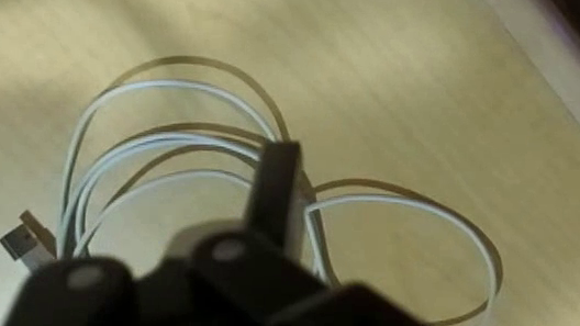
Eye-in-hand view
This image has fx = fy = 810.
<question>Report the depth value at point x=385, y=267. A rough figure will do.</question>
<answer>Approximately 0.38 metres.</answer>
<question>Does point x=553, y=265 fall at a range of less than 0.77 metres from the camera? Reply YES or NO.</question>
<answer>YES.</answer>
